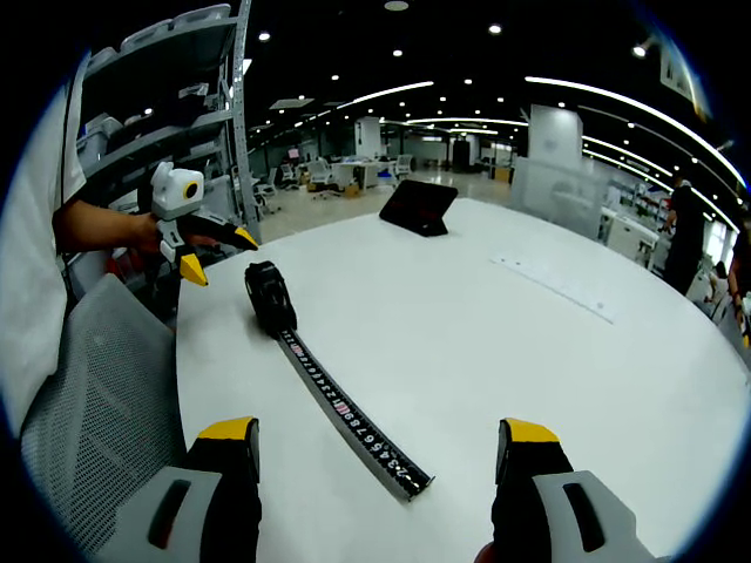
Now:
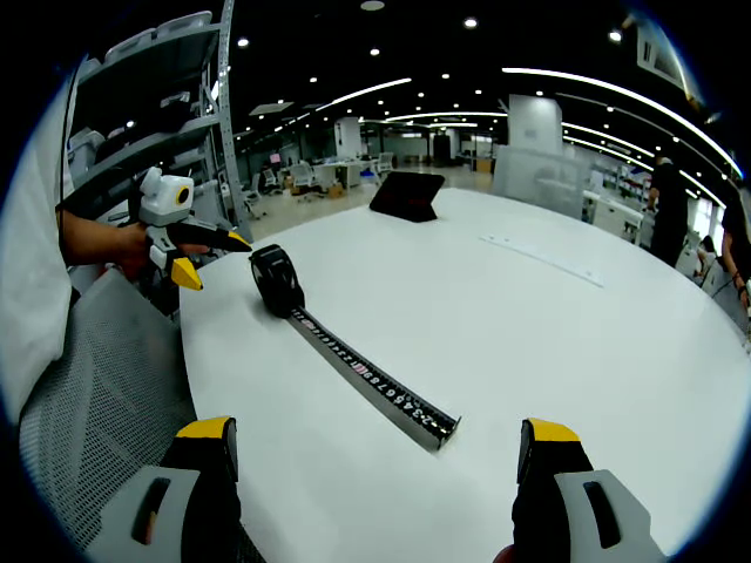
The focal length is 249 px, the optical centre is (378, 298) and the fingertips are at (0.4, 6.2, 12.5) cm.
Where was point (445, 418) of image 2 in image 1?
[420, 473]
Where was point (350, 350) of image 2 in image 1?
[335, 385]
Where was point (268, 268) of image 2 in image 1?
[259, 287]
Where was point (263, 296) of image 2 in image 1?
[256, 311]
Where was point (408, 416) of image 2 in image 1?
[383, 467]
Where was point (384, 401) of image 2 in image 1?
[361, 447]
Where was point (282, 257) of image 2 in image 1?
[274, 277]
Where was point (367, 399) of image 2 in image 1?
[346, 441]
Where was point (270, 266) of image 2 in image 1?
[261, 286]
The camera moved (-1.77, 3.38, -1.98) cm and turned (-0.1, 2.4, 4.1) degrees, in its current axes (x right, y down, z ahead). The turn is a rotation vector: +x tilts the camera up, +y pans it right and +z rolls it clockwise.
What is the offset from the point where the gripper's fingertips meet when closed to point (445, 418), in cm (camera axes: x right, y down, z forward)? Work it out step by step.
Match in image 1: (420, 473)
Lens distortion: too large to triangulate
Depth ≈ 17.1 cm
Right of the camera ≈ 5.1 cm
Down from the camera ≈ 9.3 cm
Offset = (right, down, depth) - fingertips = (5.1, 9.3, 17.1) - (0.4, 6.2, 12.5) = (4.7, 3.1, 4.6) cm
Between the fingers? no
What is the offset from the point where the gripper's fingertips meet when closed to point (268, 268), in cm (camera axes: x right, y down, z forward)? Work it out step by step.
Match in image 1: (259, 287)
Lens distortion: too large to triangulate
Depth ≈ 29.3 cm
Right of the camera ≈ -14.1 cm
Down from the camera ≈ -3.8 cm
Offset = (right, down, depth) - fingertips = (-14.1, -3.8, 29.3) - (0.4, 6.2, 12.5) = (-14.5, -10.0, 16.8) cm
Between the fingers? no
